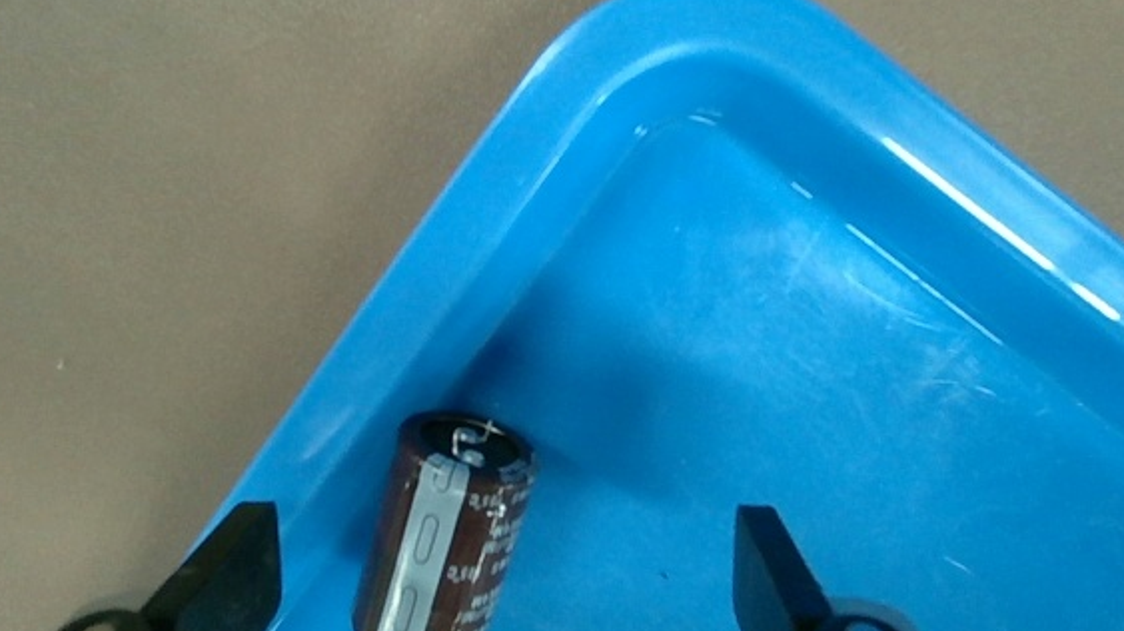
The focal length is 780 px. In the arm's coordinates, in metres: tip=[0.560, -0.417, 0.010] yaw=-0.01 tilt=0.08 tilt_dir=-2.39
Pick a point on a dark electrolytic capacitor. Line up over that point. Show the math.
Dark electrolytic capacitor: pixel (462, 474)
Spot straight below the gripper: (506, 546)
Offset right in the image: about -0.006 m
Offset up in the image: about 0.024 m
Image right, in the arm's axes = (cos(yaw), sin(yaw)) = (cos(-0.01), sin(-0.01)) = (1.000, -0.010)
Image up, in the arm's axes = (-sin(yaw), cos(yaw)) = (0.010, 1.000)
Move = offset right * image right + offset up * image up = -0.006 * (1.000, -0.010) + 0.024 * (0.010, 1.000) = (-0.006, 0.024) m
New position = tip + move = (0.560, -0.417) + (-0.006, 0.024) = (0.554, -0.393) m
Distance to move = sqrt((-0.006)^2 + 0.024^2) = 0.025 m
Lined up to begin with (within 0.02 m)? 0.025 >= 0.02, so no
